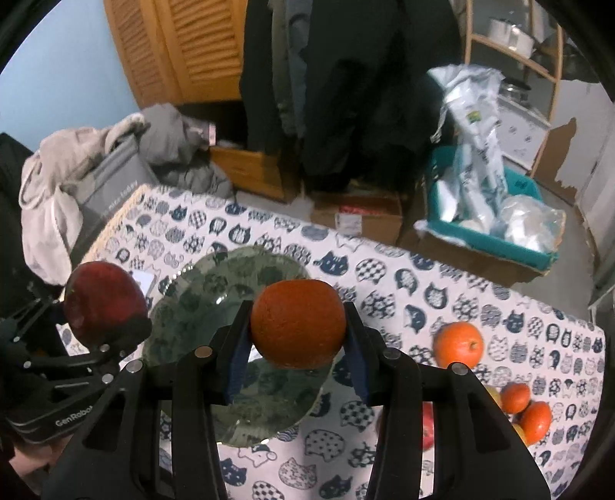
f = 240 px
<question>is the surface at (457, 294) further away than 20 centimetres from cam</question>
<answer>Yes.</answer>
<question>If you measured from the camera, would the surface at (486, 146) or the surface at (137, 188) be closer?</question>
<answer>surface at (486, 146)</answer>
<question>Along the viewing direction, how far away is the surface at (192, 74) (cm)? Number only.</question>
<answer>56.2</answer>
